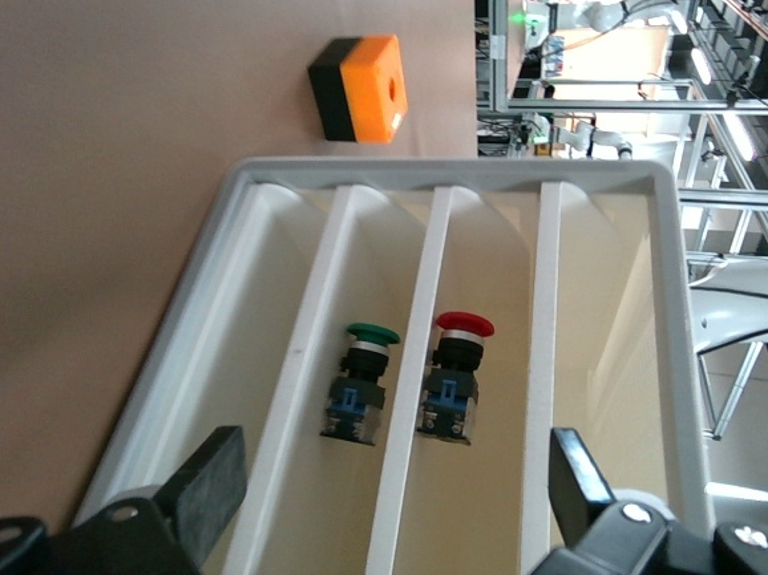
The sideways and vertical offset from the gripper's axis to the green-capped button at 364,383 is 33 mm to the left and 34 mm down.
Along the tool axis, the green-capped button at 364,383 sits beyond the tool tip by 177 mm.
